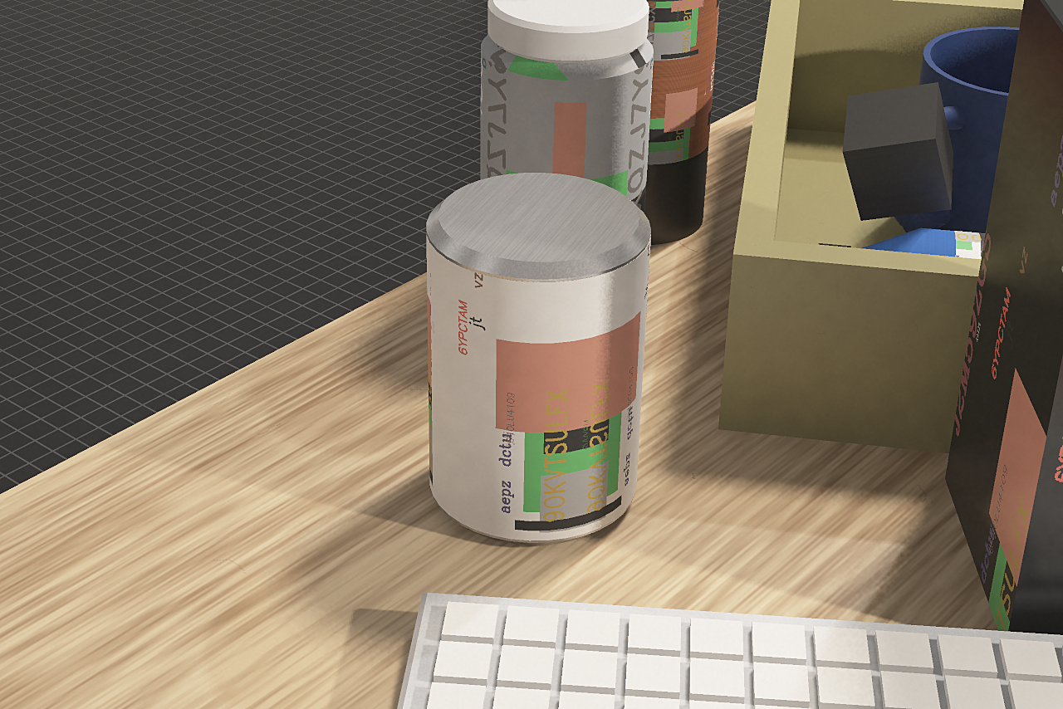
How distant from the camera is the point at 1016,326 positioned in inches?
22.16

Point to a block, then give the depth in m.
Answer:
(898,152), 0.705 m

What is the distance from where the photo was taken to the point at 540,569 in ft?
1.98

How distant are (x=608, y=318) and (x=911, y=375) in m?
0.14

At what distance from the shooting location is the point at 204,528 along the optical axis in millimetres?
620

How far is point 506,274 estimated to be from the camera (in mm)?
558

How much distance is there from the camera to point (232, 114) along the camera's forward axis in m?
2.44

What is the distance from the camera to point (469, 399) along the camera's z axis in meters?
0.59

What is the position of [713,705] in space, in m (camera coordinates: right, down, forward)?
(0.053, 0.102, 0.521)

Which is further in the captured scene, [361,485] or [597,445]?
[361,485]

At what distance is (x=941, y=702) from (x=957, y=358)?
160 millimetres

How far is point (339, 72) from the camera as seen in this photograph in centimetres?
257.8

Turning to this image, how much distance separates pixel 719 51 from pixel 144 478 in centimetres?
213.6

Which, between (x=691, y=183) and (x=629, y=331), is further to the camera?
(x=691, y=183)

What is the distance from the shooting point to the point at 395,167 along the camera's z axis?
2.30 m

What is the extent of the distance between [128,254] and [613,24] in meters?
1.49

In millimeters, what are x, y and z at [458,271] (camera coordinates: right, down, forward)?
(-23, -26, 567)

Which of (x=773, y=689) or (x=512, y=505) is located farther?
(x=512, y=505)
